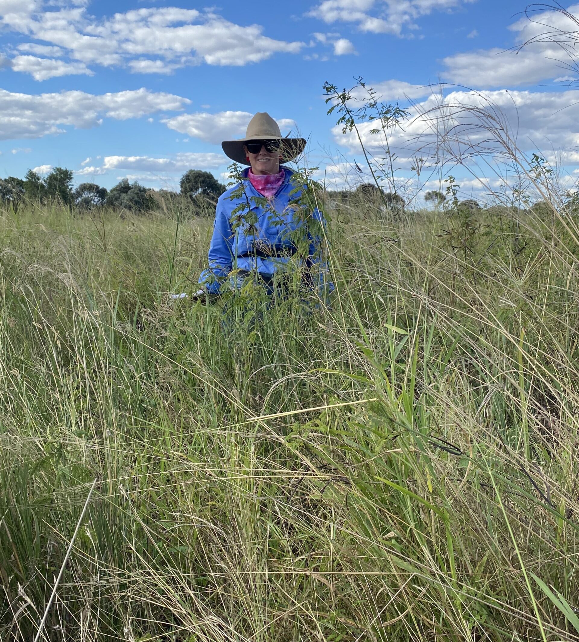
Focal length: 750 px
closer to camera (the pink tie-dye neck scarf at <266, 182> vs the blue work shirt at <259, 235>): the blue work shirt
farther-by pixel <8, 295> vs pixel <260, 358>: 0.5 metres
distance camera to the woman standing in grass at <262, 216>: 3.4 metres
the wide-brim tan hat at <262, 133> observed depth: 3.9 metres
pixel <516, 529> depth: 2.0 metres
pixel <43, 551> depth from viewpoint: 2.1 metres
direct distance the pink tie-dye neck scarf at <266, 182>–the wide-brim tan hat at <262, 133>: 0.3 metres
